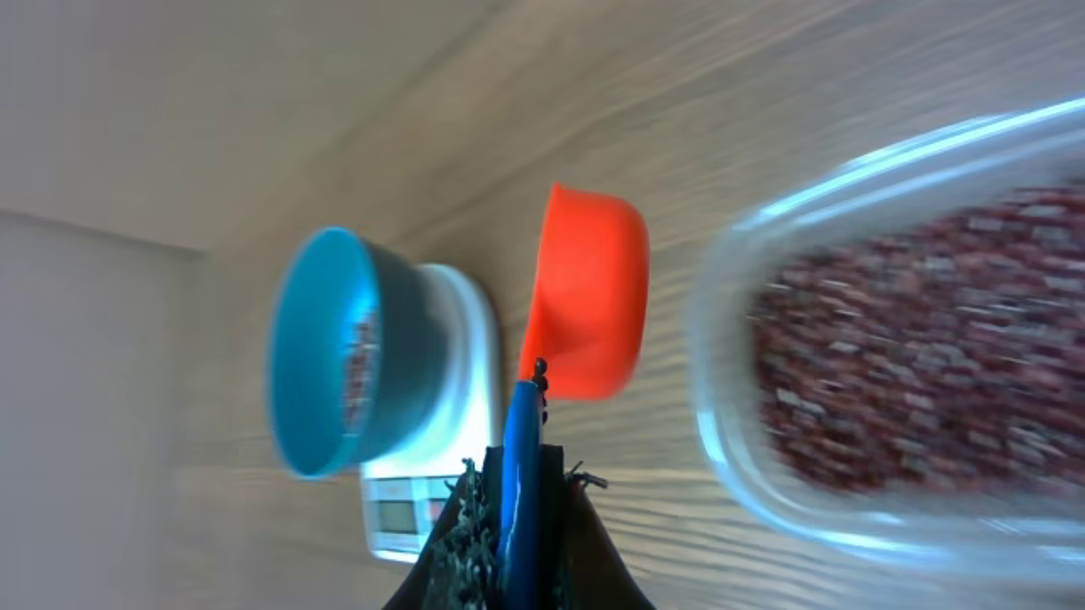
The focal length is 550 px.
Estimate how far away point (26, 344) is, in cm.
84.6
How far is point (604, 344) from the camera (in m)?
0.14
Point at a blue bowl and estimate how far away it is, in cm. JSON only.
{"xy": [351, 282], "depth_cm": 43.1}
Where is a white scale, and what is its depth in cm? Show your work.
Location: (404, 476)
Edges: (400, 559), (478, 288)
Size in pixels = sqrt((478 - 400)**2 + (559 - 288)**2) = 282 px
True size ~ 21.4 cm
Depth = focal length * true size / size in pixels = 550 * 21.4 / 282 = 41.7 cm
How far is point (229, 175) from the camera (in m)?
0.73
